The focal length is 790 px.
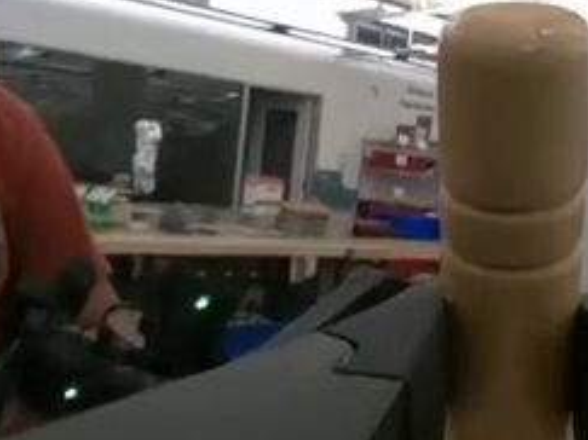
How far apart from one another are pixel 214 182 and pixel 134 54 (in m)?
0.943

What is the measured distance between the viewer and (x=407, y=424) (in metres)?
0.063

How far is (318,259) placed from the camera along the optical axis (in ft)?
11.308

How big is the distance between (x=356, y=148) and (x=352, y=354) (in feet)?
16.762

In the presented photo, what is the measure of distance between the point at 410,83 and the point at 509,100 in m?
5.168

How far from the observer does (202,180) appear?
508.0 centimetres

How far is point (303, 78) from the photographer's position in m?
5.125

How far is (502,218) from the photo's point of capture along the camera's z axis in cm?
8.6

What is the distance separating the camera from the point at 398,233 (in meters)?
4.132

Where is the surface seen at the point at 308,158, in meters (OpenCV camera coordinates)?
(0.113, -0.402, 5.136)

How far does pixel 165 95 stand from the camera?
199.87 inches

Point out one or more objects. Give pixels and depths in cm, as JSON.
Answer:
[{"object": "light wooden-handled trowel", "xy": [509, 238], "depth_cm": 8.7}]

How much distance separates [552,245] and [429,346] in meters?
0.021

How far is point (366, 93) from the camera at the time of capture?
513.4 centimetres

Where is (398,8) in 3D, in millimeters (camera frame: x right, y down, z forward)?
(687, -1387, 5053)
